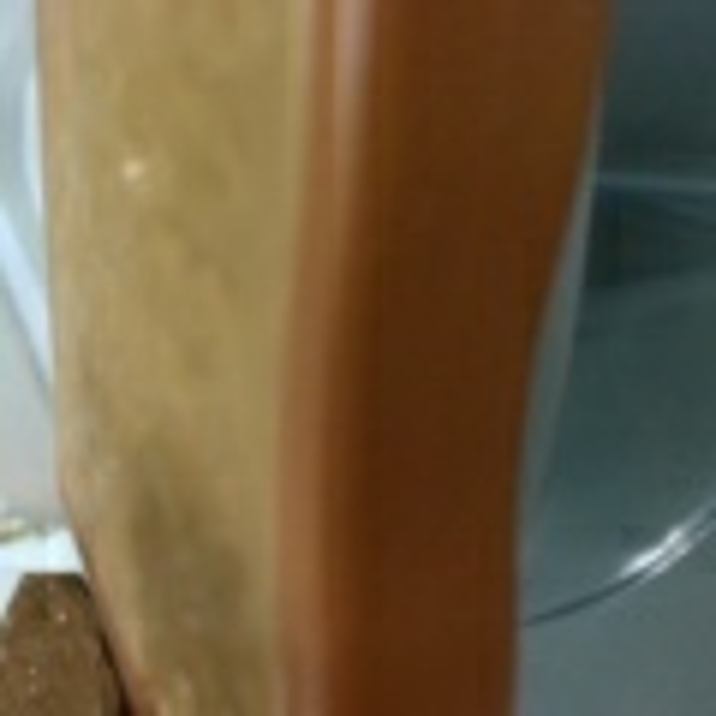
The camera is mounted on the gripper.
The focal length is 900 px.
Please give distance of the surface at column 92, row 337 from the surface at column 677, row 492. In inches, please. 4.2 in.
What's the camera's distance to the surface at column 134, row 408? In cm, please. 7.3 cm.
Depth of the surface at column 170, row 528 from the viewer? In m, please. 0.066 m.
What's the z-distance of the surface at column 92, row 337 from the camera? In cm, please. 8.5 cm.
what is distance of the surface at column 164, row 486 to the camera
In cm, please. 6.7 cm.
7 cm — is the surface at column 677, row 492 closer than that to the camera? No.
